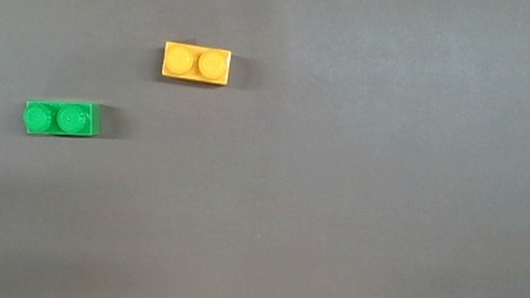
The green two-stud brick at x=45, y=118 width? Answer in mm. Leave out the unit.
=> 31
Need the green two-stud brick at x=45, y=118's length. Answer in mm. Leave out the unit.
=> 70
